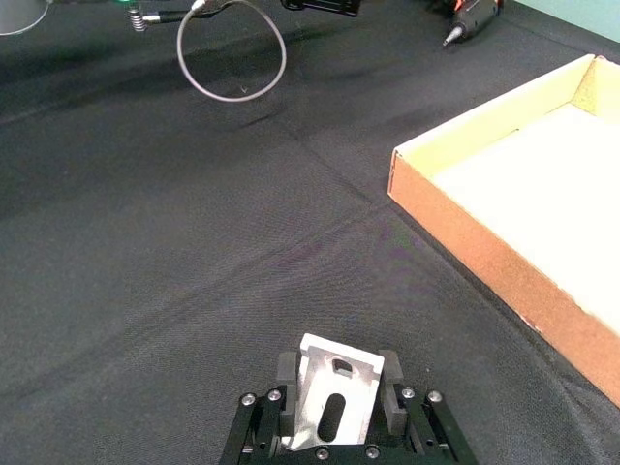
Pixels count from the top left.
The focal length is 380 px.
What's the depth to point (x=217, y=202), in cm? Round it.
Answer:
27 centimetres
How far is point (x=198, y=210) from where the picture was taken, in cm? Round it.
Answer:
26 centimetres
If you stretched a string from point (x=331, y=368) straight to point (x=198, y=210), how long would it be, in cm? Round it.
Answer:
15 centimetres
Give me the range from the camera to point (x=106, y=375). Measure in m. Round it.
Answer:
0.19 metres
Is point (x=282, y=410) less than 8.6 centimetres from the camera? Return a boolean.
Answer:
False
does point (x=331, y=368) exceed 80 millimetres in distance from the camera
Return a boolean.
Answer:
True
